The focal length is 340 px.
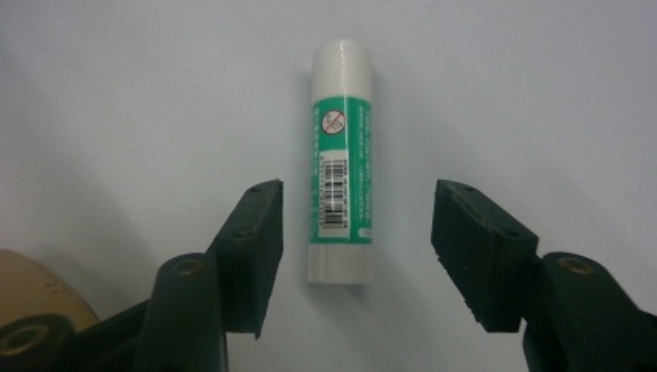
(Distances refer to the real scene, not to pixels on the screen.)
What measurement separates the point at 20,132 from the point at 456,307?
0.203 m

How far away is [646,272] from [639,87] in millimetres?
87

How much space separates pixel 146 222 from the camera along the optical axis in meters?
0.142

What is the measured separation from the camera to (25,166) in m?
0.145

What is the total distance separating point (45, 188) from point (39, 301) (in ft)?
0.182

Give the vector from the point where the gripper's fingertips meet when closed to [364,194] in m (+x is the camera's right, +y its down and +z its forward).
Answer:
(0.005, -0.003, 0.012)

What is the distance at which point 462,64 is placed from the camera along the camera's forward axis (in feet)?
0.528

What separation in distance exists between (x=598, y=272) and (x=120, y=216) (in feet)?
0.526

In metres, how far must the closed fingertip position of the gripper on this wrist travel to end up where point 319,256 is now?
0.024

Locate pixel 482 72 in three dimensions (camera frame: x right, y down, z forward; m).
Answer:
(0.074, -0.054, 0.160)

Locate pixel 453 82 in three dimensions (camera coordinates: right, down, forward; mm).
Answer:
(59, -48, 159)

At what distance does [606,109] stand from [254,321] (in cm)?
18.4

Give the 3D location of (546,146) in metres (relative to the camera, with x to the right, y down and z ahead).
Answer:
(0.101, -0.018, 0.155)

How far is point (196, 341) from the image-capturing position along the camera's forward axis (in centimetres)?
5.0

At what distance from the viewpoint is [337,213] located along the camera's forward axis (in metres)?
0.121

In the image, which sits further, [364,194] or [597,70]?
[597,70]

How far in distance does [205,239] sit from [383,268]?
0.076m

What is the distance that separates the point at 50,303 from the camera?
0.111 metres

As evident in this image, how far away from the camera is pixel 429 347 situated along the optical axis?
0.449ft

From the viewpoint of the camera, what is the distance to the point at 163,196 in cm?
14.4

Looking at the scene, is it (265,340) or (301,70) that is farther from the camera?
(301,70)

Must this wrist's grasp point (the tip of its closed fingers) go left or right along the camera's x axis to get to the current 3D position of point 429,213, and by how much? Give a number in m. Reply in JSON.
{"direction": "right", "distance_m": 0.036}

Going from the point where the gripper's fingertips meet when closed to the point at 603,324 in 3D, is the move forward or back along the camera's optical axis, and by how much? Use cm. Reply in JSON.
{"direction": "back", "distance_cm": 6.1}

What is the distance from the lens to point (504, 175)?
151 mm

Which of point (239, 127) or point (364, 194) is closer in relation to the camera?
point (364, 194)
